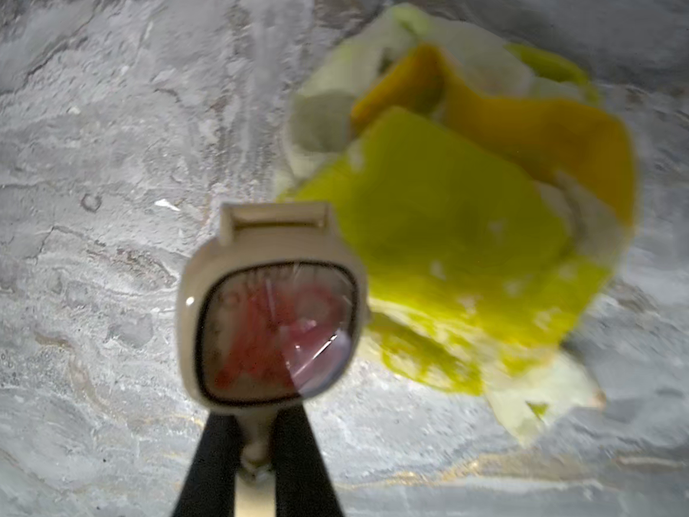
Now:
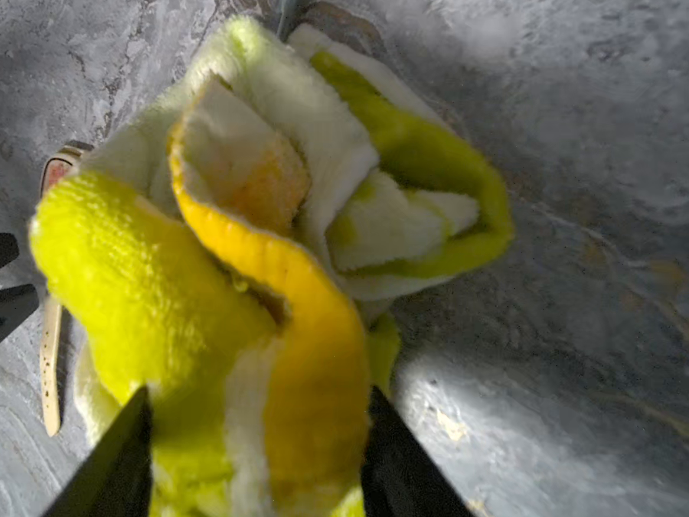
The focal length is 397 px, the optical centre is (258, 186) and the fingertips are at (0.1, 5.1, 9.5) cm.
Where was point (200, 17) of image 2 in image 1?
[299, 27]
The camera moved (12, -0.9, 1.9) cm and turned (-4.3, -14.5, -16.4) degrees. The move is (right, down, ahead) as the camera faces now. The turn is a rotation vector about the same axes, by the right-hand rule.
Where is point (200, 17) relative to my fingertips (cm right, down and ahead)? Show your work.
In image 1: (299, 27)
Lens distortion: small
Without the rotation = (299, 27) rotated by (4.3, 14.5, 16.4) degrees = (462, 13)
Shift in x = 462 − 200 = 262 px
Pixels from centre = 462 − 258 = 204 px
Depth = (focal length × move right − pixels from centre × move ahead) / shift = (397 × 12 − 204 × 1.9) / 262 = (4764 − 387.6) / 262 = 4376.4 / 262 = 16.7 cm
Right of the camera ≈ -2.4 cm
Down from the camera ≈ -6.6 cm
Offset = (right, down, depth) − fingertips = (-2.4, -6.6, 16.7) − (0.1, 5.1, 9.5) = (-2.5, -11.7, 7.2) cm
Between the fingers? no
